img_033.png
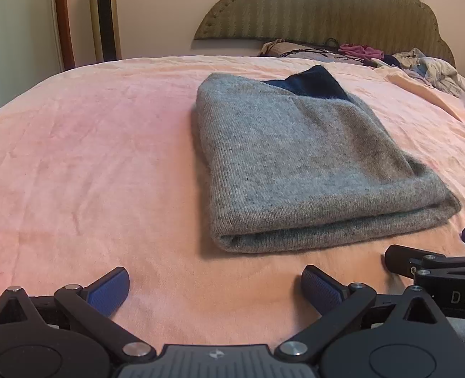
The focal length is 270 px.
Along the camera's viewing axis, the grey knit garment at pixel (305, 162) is 20.8 cm out.
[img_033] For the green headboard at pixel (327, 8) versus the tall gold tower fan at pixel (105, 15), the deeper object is the green headboard.
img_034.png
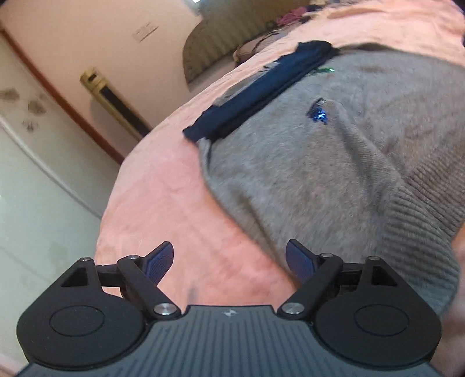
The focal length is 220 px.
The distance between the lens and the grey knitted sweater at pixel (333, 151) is 19.3 cm.
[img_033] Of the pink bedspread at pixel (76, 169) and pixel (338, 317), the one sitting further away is the pink bedspread at pixel (76, 169).
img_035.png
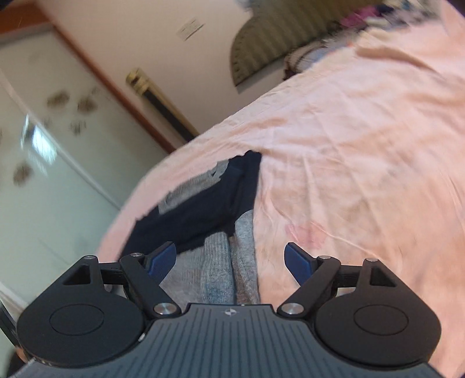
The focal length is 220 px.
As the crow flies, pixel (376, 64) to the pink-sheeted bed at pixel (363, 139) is 26.2 cm.
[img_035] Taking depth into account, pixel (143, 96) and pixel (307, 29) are 113.1 cm apart.
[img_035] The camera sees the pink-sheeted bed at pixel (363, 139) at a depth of 22.1 cm.
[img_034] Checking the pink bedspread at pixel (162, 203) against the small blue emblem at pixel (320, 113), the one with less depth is the small blue emblem.
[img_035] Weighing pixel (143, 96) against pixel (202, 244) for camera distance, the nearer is pixel (202, 244).
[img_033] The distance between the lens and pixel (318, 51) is 112.6 cm.
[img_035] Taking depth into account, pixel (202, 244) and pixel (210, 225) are 3.0 cm apart.
